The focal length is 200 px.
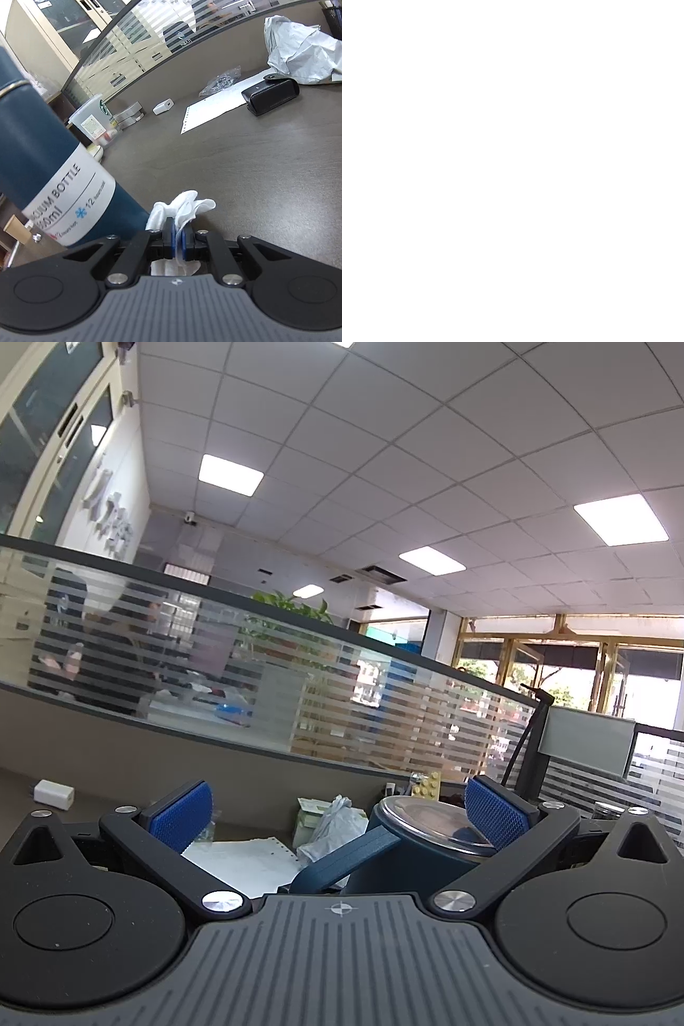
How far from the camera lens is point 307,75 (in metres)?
0.205

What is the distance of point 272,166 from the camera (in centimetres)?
16.3

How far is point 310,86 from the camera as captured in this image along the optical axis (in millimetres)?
210

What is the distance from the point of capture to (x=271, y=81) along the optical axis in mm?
226

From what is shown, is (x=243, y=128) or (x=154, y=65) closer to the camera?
(x=243, y=128)

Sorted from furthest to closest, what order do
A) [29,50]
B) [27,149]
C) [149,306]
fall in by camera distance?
[29,50] > [27,149] > [149,306]

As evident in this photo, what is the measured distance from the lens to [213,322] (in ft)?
0.117

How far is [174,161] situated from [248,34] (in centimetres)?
34.5

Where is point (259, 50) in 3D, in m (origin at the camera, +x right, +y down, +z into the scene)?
(0.201, -0.279, 0.354)

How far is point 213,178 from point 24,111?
178 millimetres

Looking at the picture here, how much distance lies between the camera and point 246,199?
15.5 cm

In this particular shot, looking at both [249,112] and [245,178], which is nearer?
[245,178]

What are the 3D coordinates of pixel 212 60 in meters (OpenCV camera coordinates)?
(0.105, -0.280, 0.432)

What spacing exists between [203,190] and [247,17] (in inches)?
15.81

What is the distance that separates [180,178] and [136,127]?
413mm

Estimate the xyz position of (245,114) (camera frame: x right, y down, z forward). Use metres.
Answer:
(0.107, -0.082, 0.260)

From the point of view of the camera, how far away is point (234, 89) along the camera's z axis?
0.360 meters

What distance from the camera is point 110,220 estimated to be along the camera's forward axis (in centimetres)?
11.8

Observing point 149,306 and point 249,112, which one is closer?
point 149,306

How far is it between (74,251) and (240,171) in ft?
0.530

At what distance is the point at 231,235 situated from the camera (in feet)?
0.454

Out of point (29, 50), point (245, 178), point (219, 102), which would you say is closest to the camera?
point (245, 178)

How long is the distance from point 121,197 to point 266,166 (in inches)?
5.13
